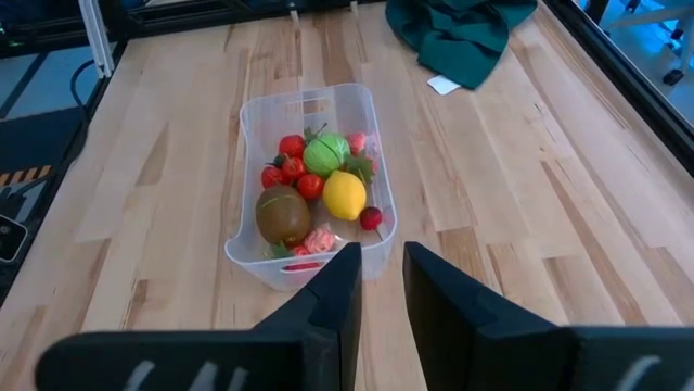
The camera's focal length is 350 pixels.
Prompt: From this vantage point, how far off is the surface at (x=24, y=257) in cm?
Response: 38.0 centimeters

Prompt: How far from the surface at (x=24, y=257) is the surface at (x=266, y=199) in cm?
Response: 28.6 centimeters

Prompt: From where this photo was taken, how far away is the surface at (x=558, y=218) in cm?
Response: 36.0 centimeters

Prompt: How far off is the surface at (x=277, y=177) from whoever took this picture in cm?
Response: 38.2 centimeters

